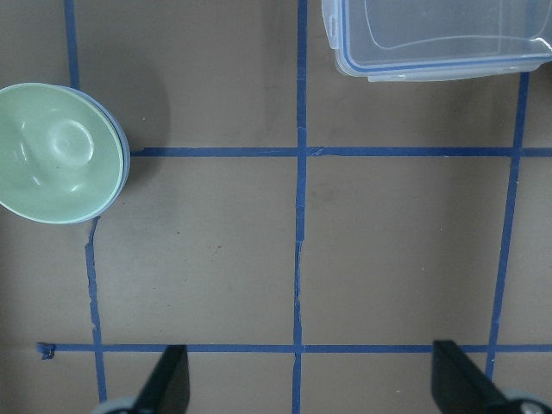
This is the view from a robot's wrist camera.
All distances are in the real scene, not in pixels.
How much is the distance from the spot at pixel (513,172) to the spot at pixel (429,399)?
29.9cm

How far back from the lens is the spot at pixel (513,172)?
45.0cm

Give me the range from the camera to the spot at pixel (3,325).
49.2cm

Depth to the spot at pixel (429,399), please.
50.9cm

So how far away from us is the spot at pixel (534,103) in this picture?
43.5cm

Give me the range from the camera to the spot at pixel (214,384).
50.7cm

